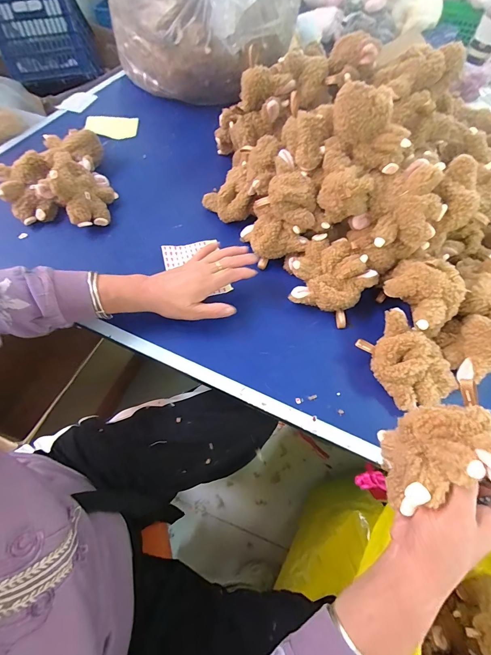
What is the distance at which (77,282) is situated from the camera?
1.331ft

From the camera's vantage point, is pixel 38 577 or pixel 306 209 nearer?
pixel 38 577

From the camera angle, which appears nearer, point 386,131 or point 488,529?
point 488,529

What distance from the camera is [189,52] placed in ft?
2.097

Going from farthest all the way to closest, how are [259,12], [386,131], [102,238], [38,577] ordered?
1. [259,12]
2. [102,238]
3. [386,131]
4. [38,577]

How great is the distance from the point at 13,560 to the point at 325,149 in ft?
1.860

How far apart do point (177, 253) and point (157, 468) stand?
35.5 centimetres

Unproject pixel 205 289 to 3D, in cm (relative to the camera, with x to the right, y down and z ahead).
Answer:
(-5.7, -5.5, 43.0)

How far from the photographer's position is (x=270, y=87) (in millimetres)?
495

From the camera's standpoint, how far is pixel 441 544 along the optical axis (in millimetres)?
257

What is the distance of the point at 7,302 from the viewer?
35.9 cm

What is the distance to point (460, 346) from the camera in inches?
16.84

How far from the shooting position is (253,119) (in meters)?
0.522

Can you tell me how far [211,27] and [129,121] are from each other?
266 millimetres

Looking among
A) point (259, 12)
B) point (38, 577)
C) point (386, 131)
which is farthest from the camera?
point (259, 12)

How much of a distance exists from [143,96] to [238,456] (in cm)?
88.9

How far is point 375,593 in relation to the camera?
27.0 cm

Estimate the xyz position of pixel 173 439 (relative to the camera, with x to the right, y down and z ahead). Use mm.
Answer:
(-110, 170, 466)

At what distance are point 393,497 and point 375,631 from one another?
0.102 metres

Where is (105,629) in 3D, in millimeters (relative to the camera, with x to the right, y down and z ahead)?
(-154, 331, 339)

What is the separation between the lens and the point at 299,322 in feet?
1.583

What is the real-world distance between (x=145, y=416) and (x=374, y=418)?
344 millimetres
